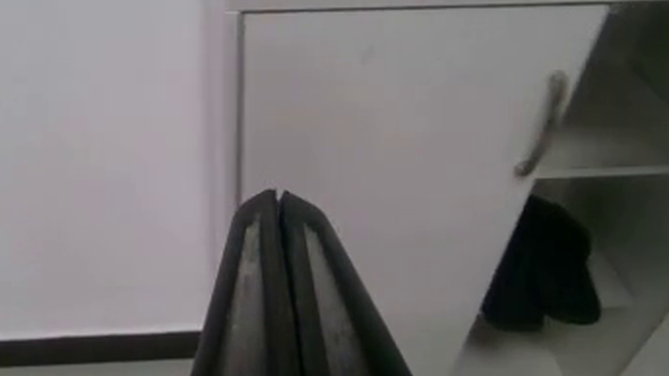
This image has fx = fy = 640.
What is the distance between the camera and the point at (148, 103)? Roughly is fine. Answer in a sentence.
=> Along the camera's viewing axis, the point at (148, 103) is 70 centimetres out.
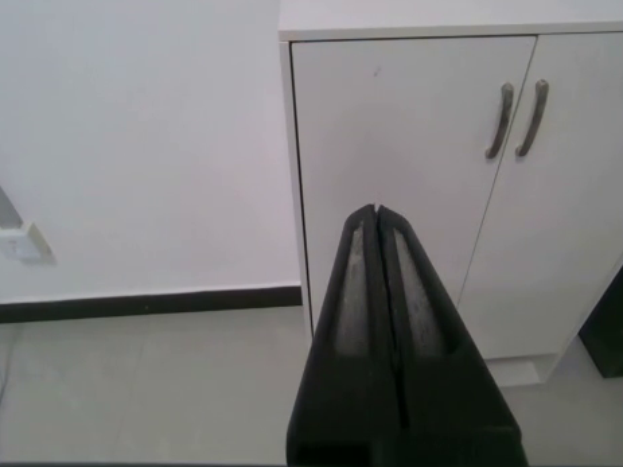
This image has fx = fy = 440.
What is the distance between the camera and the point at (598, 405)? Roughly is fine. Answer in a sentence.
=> Along the camera's viewing axis, the point at (598, 405) is 89 centimetres out.
